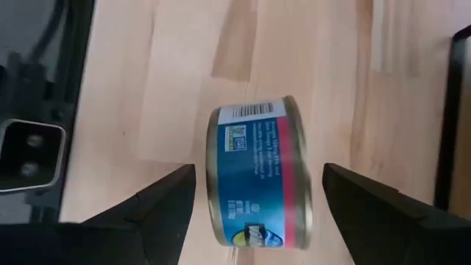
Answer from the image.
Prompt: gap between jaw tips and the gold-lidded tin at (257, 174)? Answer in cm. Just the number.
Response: 1.0

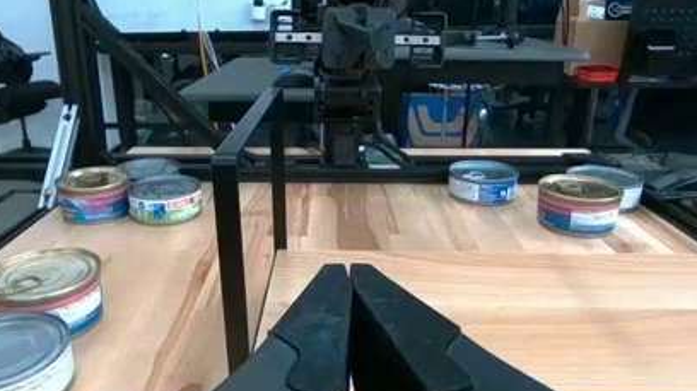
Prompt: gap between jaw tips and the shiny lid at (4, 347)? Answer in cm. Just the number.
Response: 32.9

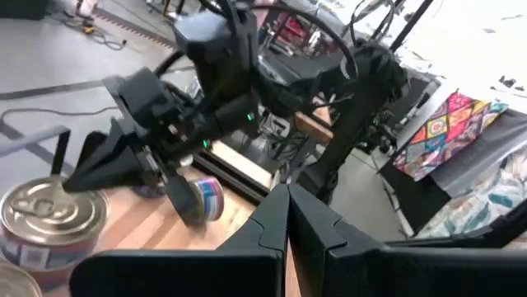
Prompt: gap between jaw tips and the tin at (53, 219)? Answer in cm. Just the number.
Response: 25.3

